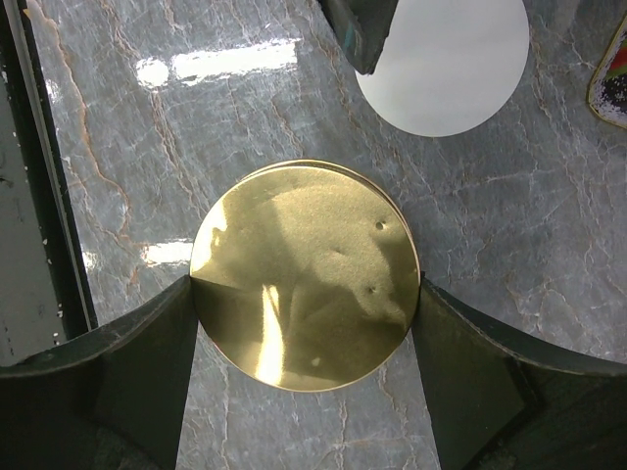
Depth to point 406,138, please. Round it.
19 centimetres
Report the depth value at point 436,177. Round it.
19 centimetres
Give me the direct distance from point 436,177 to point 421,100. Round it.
4 centimetres
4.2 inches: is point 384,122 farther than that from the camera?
yep
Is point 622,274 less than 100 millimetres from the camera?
nope
